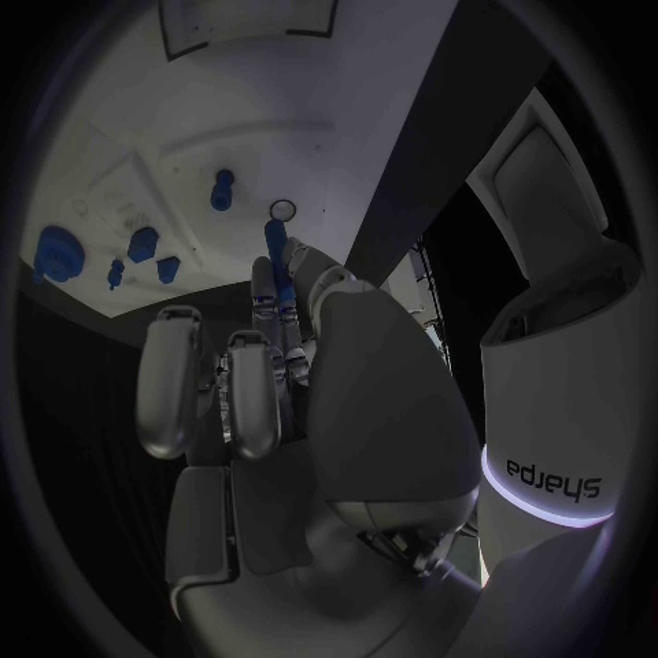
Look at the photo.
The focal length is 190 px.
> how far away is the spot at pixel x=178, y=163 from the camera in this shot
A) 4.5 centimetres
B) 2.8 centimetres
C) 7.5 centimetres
C
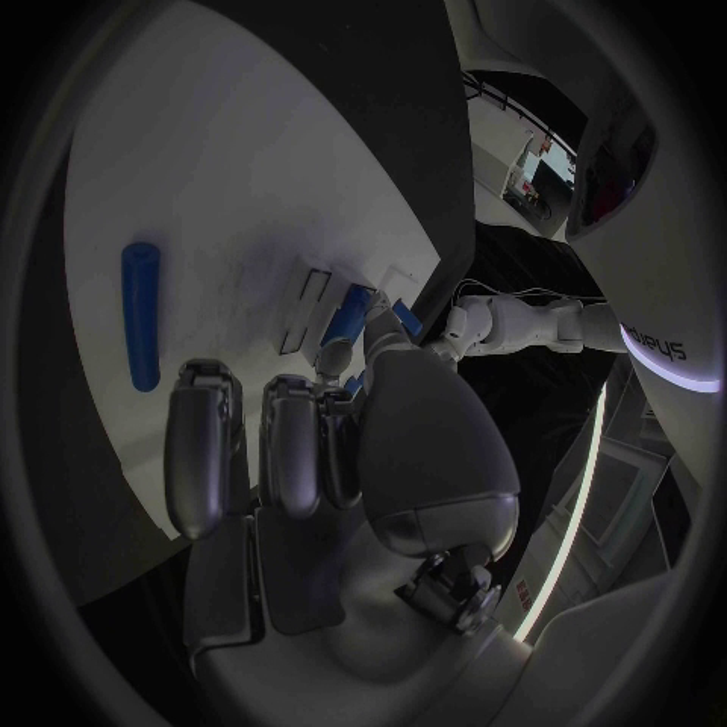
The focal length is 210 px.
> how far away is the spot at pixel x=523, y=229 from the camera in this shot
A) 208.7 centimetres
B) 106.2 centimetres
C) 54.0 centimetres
B
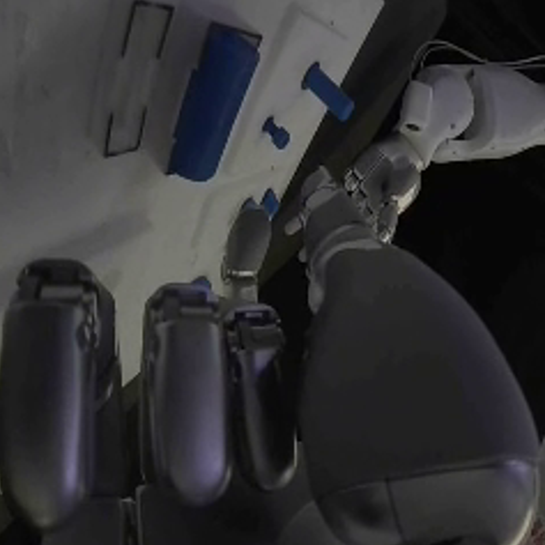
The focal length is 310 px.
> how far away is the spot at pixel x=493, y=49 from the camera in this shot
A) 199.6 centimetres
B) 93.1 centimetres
B
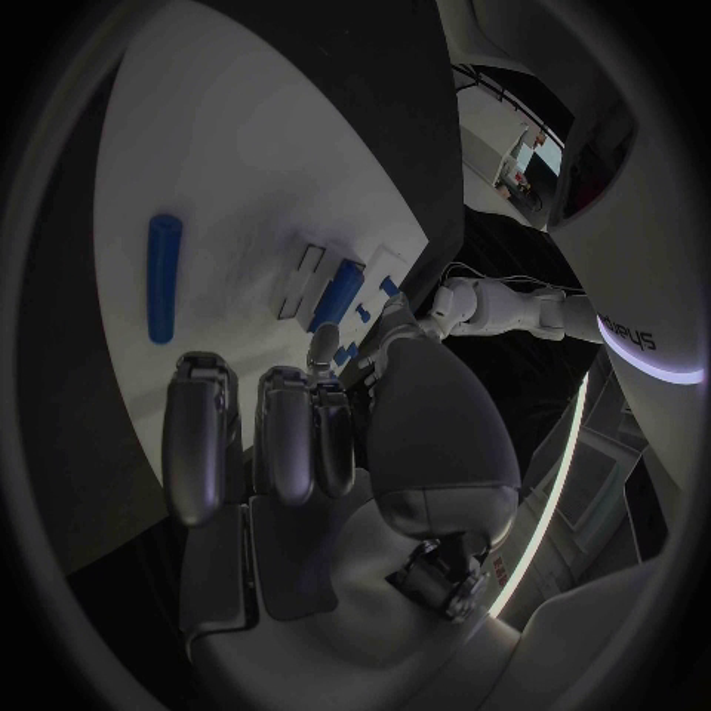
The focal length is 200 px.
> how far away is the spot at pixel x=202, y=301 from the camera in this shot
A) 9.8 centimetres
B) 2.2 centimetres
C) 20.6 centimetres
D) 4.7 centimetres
A
